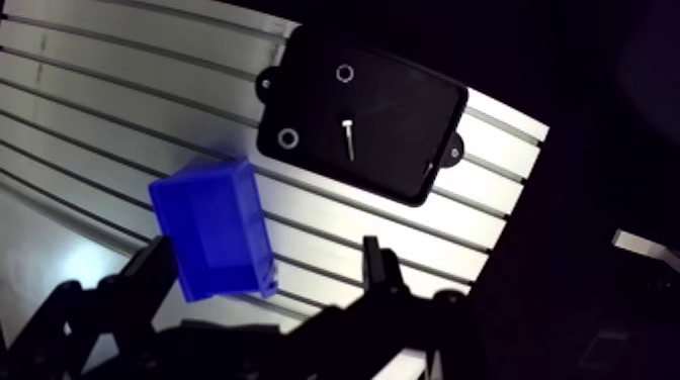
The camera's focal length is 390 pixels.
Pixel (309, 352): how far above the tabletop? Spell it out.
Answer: thirty-six centimetres
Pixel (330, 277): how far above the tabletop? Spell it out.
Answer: zero centimetres
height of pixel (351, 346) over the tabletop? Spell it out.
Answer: thirty-five centimetres
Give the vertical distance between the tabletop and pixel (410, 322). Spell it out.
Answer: thirty-three centimetres
